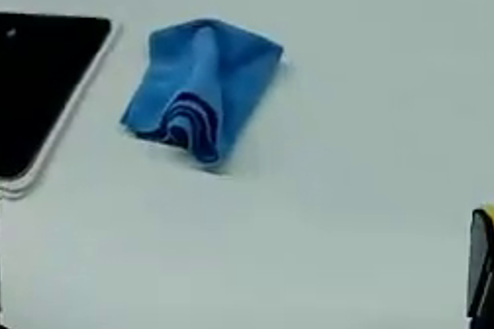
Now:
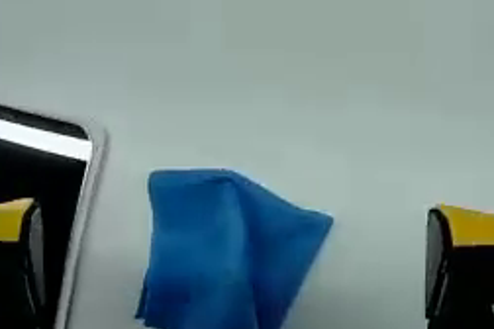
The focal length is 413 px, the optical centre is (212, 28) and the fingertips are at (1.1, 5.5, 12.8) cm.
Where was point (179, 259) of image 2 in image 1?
[163, 78]
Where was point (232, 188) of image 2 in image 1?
[211, 29]
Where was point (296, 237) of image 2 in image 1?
[256, 58]
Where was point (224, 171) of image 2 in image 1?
[206, 19]
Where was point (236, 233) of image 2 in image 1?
[210, 53]
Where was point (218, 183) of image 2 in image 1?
[201, 27]
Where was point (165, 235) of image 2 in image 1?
[155, 66]
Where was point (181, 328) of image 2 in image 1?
[158, 126]
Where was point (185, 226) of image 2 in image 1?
[172, 57]
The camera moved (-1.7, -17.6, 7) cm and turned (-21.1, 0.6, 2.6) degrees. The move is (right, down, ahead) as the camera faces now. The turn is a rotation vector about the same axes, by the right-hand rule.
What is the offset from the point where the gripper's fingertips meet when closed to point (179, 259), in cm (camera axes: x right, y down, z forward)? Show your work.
Same point in image 1: (163, 78)
Lens distortion: too large to triangulate
Estimated depth ≈ 17.9 cm
Right of the camera ≈ -1.6 cm
Down from the camera ≈ 11.3 cm
Offset = (right, down, depth) - fingertips = (-1.6, 11.3, 17.9) - (1.1, 5.5, 12.8) = (-2.7, 5.8, 5.1) cm
Would the fingertips close on that exact spot? no
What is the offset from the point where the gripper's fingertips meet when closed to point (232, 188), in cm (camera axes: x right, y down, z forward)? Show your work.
Same point in image 1: (211, 29)
Lens distortion: small
Without the rotation = (211, 29) rotated by (21.1, -0.6, -2.6) degrees = (203, -130)
Disparity in y = -130 - 188 = -318 px
Pixels from centre = -130 - 28 = -158 px
Depth = (focal length × move down - pixels from centre × move ahead) / disparity = (413 × (-17.6) - (-158) × 7) / (-318) = (-7268.8 - (-1106)) / (-318) = -6162.8 / (-318) = 19.4 cm
Right of the camera ≈ 1.0 cm
Down from the camera ≈ 8.0 cm
Offset = (right, down, depth) - fingertips = (1.0, 8.0, 19.4) - (1.1, 5.5, 12.8) = (-0.1, 2.5, 6.6) cm
Would the fingertips close on that exact spot? no
